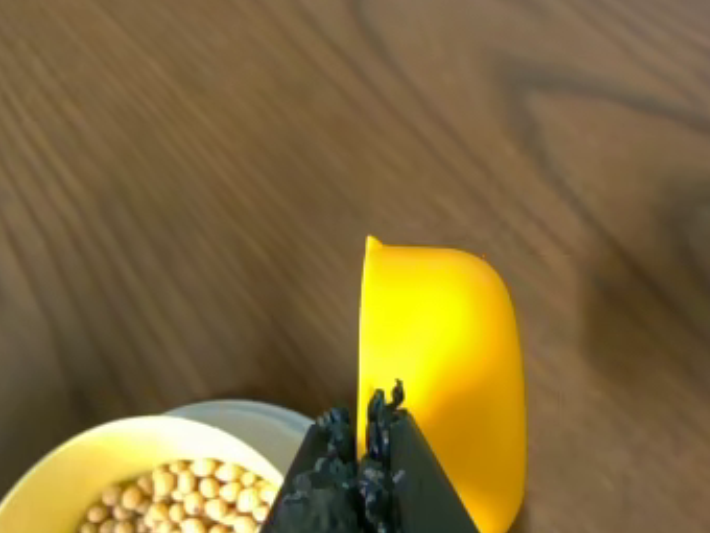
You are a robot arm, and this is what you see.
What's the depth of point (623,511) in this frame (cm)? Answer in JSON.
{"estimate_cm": 25.4}
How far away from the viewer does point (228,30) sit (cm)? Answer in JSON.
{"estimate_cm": 36.1}
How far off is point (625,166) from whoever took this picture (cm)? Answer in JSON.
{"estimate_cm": 29.4}
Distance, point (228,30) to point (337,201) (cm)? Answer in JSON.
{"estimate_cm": 12.4}
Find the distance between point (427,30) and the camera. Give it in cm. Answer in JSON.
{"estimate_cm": 33.6}
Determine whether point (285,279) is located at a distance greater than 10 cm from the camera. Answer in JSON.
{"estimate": true}
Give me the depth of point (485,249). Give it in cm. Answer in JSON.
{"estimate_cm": 29.5}
